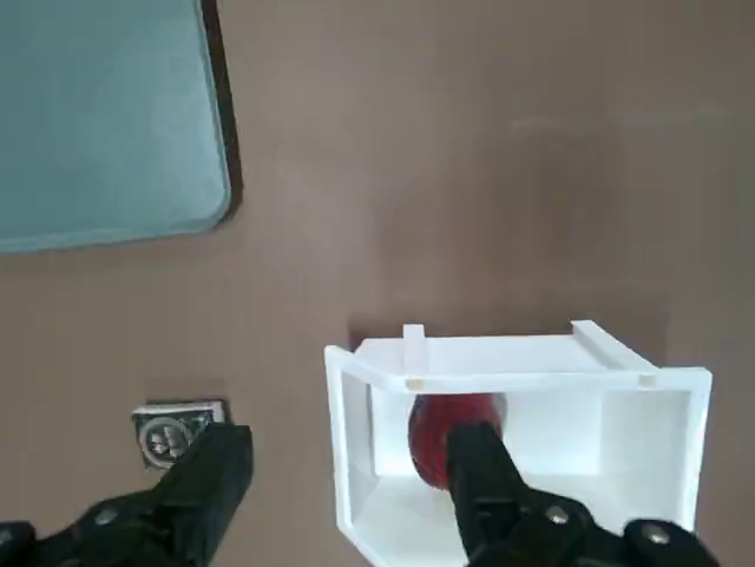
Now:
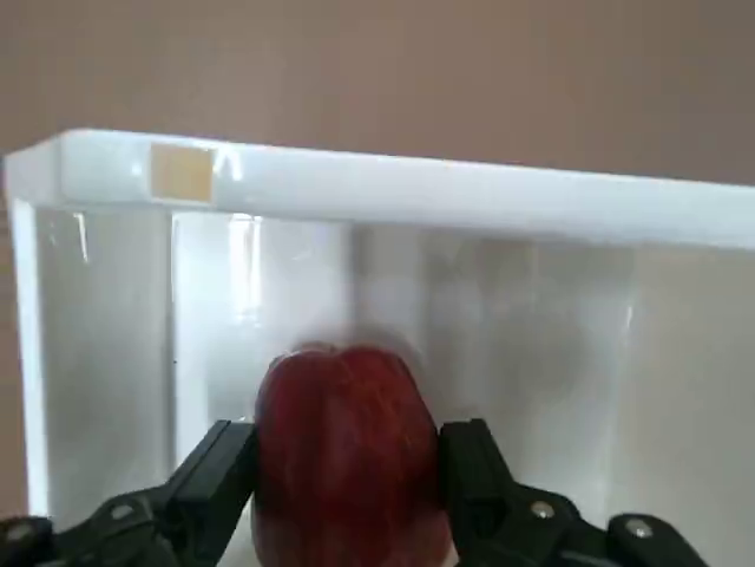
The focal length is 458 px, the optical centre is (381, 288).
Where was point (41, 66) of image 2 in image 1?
[302, 293]
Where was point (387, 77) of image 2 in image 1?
[458, 276]
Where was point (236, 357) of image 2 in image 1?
[397, 411]
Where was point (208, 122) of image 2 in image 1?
[375, 307]
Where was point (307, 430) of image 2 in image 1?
[443, 454]
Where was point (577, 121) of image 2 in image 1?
[560, 283]
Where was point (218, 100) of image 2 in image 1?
[380, 297]
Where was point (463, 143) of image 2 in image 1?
[500, 302]
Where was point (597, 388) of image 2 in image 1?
[587, 415]
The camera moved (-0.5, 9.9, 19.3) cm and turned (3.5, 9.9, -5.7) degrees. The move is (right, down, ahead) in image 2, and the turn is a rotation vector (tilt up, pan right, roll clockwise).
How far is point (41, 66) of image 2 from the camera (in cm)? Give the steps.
In image 1: (302, 293)
Lens distortion: small
With the camera's turn undone = (302, 293) rotated by (-3.5, -9.9, 5.7) degrees = (215, 310)
Shift in y = 310 - 66 = 244 px
Pixels from centre = 310 - 288 = 22 px
Depth = (focal length * move down - pixels from centre * move ahead) / shift = (458 * 9.9 - 22 * 19.3) / 244 = (4534.2 - 424.6) / 244 = 4109.6 / 244 = 16.8 cm
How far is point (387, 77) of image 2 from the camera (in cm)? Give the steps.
In image 1: (458, 276)
Lens distortion: small
With the camera's turn undone = (458, 276) rotated by (-3.5, -9.9, 5.7) degrees = (378, 308)
Shift in y = 308 - 77 = 231 px
Pixels from centre = 308 - 288 = 20 px
Depth = (focal length * move down - pixels from centre * move ahead) / shift = (458 * 9.9 - 20 * 19.3) / 231 = (4534.2 - 386) / 231 = 4148.2 / 231 = 18.0 cm
